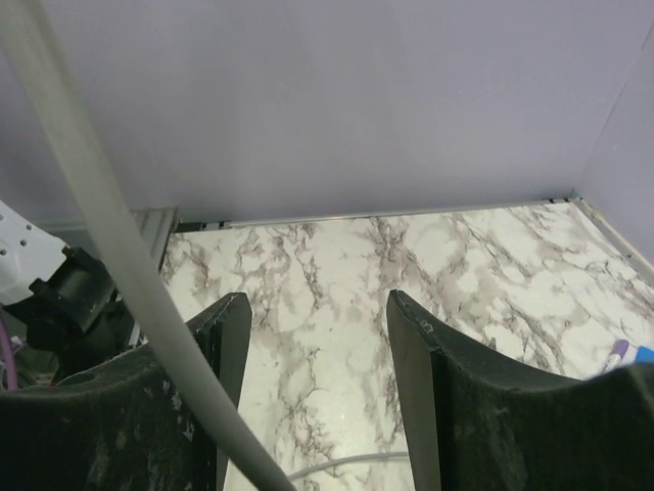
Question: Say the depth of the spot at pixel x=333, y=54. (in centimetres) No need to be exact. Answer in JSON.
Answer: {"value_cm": 55}

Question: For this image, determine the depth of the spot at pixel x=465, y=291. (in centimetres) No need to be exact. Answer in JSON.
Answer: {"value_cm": 56}

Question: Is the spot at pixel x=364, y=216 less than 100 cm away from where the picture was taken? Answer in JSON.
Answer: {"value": true}

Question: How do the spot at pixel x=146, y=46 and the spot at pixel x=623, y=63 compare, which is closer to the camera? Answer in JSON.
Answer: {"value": "spot at pixel x=146, y=46"}

